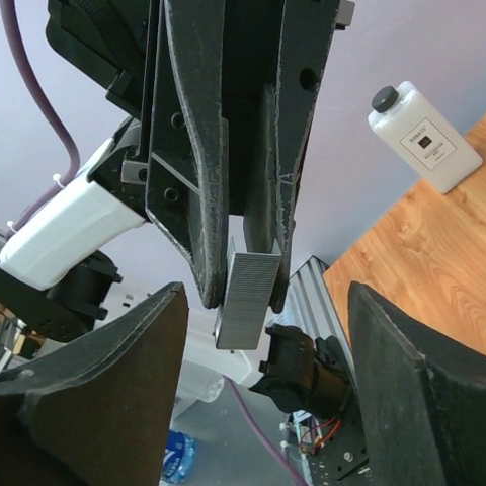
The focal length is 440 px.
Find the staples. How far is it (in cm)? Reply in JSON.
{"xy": [247, 296], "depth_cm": 11.8}
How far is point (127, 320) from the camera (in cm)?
10.6
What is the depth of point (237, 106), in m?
0.165
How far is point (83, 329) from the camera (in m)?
0.451
